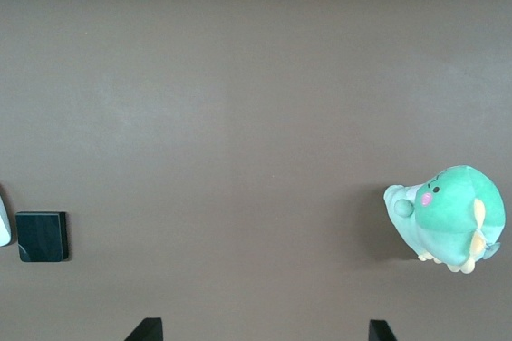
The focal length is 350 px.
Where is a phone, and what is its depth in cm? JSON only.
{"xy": [42, 236], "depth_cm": 57.2}
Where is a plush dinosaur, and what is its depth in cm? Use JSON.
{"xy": [448, 216], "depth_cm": 41.3}
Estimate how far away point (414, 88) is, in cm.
55.9
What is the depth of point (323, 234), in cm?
59.0
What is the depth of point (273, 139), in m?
0.569
